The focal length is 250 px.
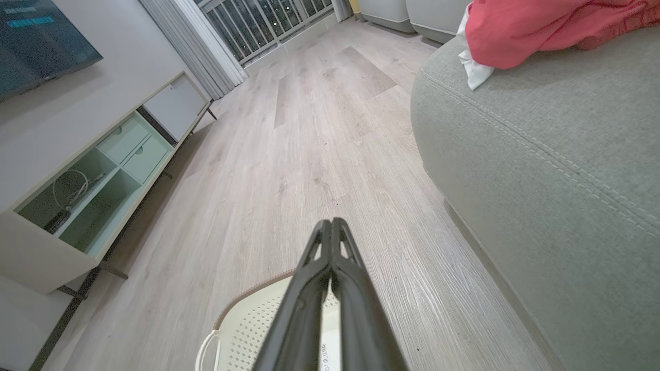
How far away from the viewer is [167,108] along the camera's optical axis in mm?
2004

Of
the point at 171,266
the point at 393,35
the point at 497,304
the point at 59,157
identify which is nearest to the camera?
the point at 497,304

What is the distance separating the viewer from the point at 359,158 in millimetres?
992

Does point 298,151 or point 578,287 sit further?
point 298,151

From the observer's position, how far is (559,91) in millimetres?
235

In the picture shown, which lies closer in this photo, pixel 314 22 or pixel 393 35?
pixel 393 35

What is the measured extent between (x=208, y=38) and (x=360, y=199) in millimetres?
3774

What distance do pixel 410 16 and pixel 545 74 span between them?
4.947 feet

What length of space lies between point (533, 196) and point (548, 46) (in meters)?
0.152

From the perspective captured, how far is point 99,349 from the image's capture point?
933mm

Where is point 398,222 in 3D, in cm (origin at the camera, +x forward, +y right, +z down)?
(68.9, 18.6, 10.0)

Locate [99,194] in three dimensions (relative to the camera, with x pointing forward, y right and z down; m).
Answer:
(1.497, -1.370, 0.048)

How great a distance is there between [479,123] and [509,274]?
8.18 inches

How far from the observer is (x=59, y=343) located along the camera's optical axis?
111.9cm

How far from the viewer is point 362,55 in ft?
6.358

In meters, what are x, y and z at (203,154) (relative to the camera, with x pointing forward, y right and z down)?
(2.079, -1.022, -0.251)

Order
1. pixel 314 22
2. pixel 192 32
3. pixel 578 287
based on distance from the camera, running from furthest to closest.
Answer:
pixel 314 22
pixel 192 32
pixel 578 287

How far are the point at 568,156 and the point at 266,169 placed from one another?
1228mm

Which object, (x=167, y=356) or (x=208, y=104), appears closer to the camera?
(x=167, y=356)

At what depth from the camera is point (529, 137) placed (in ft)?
0.789

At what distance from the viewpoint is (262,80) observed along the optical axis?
3.180m

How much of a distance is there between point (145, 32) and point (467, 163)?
12.724 ft

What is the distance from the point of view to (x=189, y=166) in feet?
6.659
